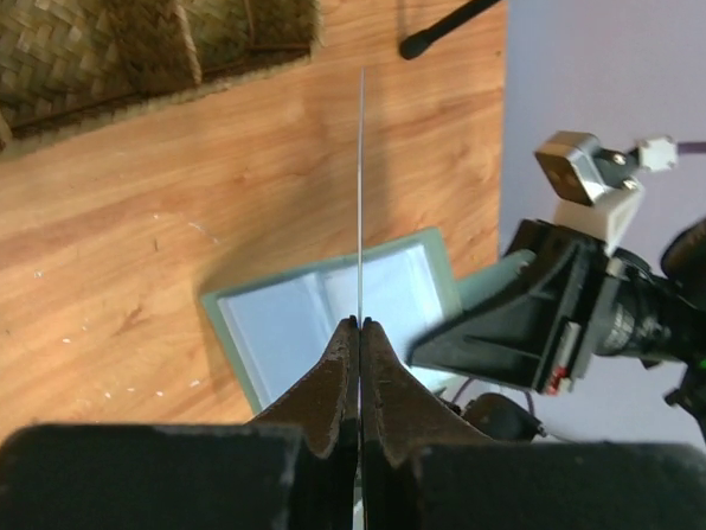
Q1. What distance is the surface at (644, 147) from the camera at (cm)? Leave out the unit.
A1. 29.9

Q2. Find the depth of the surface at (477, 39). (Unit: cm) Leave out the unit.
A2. 54.0

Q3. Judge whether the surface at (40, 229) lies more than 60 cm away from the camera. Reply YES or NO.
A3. NO.

